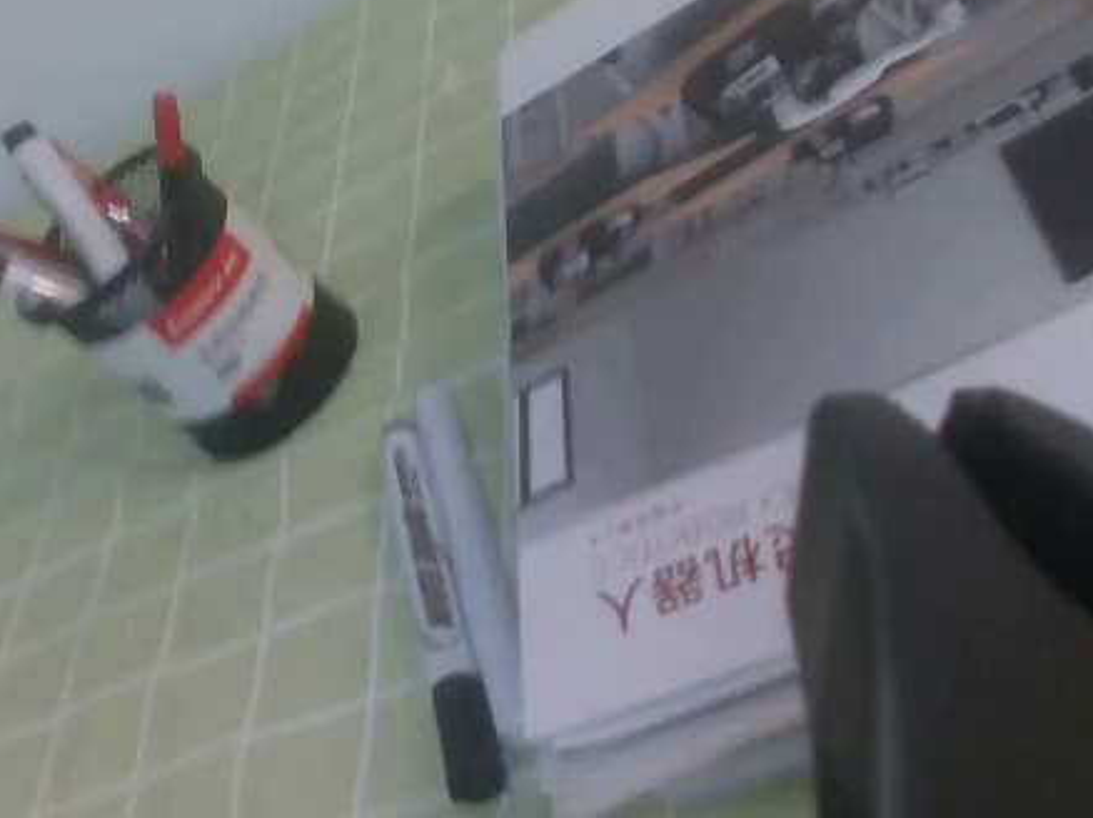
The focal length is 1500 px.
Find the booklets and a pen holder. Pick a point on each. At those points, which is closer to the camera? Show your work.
Booklets: pixel (807, 195), depth ≈ 37.2 cm
Pen holder: pixel (235, 332), depth ≈ 53.8 cm
Comparison: 37.2 < 53.8
Closer to the camera: booklets
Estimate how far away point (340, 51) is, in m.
0.786
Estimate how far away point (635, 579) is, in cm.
32.6
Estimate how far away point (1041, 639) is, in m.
0.083
